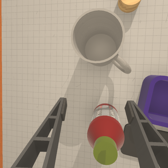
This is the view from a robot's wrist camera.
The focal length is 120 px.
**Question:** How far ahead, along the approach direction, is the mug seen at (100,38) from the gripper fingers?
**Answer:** 192 millimeters

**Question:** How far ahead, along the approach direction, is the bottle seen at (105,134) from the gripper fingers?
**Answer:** 10 millimeters

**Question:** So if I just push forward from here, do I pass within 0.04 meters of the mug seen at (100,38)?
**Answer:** Yes

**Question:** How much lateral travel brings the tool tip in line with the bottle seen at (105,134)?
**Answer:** Right 18 millimeters

